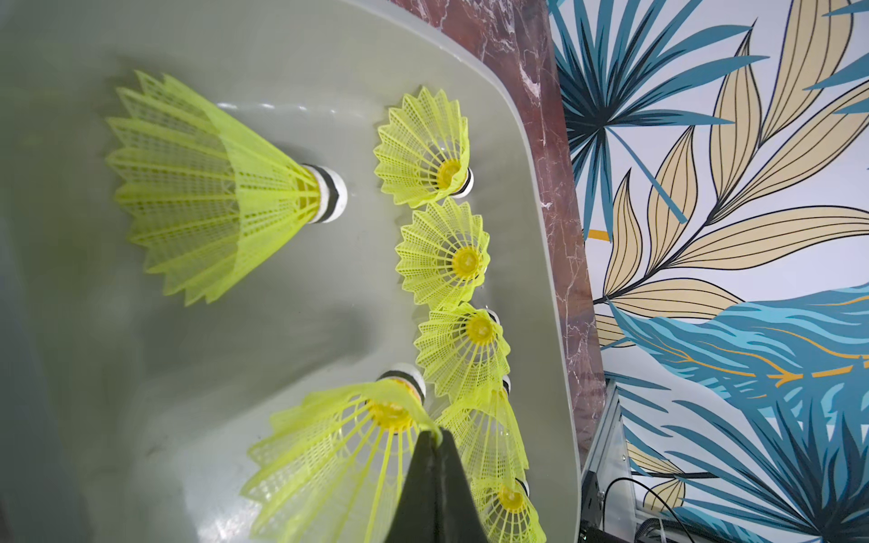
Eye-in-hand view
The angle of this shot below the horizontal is 41°.
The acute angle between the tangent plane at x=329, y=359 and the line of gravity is 90°.
